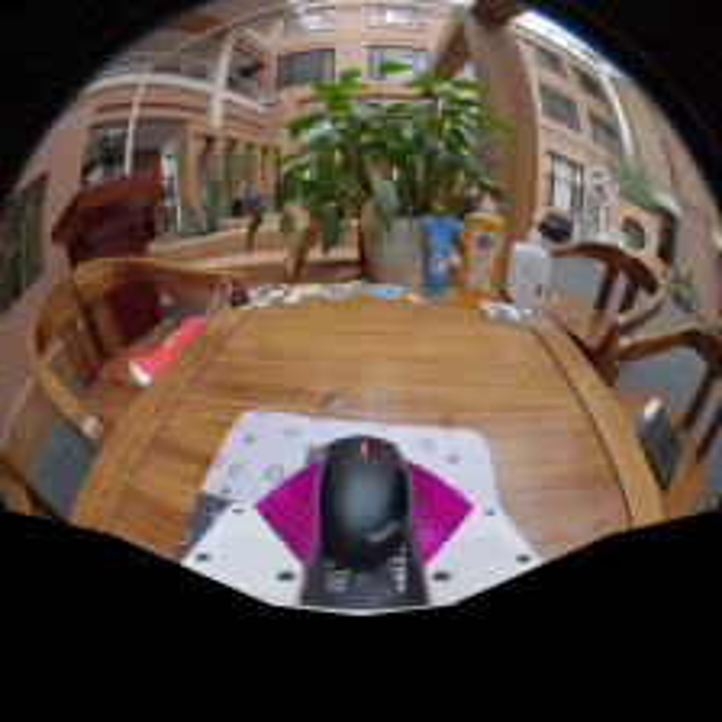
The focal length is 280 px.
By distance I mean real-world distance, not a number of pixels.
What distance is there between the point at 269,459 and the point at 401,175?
1.00 meters

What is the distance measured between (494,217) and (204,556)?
0.59m

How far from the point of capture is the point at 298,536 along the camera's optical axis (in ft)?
0.28

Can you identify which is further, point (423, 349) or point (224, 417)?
point (423, 349)

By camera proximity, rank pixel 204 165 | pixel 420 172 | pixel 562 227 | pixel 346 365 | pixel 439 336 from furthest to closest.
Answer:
pixel 562 227, pixel 204 165, pixel 420 172, pixel 439 336, pixel 346 365

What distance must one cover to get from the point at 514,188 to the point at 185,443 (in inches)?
71.13

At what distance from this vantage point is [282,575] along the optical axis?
2.48 inches

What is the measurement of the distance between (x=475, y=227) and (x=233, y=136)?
705.3 centimetres

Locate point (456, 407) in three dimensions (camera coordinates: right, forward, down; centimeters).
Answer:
(10.5, 29.8, 5.3)

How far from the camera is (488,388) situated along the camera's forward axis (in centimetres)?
32.3

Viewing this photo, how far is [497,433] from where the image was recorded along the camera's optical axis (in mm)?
264

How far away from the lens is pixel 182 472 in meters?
0.22

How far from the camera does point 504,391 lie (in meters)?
0.32

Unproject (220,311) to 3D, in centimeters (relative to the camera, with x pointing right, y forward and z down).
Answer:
(-28.0, 50.8, -9.8)

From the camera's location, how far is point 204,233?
244.2cm

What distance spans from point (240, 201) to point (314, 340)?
21.217 feet

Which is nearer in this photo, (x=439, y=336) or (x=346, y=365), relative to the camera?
(x=346, y=365)

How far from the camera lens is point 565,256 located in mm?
1063

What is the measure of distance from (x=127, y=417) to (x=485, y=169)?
6.151ft

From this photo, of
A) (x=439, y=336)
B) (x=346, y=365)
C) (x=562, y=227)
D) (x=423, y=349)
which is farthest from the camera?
(x=562, y=227)

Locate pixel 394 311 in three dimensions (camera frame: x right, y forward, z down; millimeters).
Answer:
(60, 496, -88)

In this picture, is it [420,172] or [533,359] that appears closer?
[533,359]

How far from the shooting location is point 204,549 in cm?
6.6
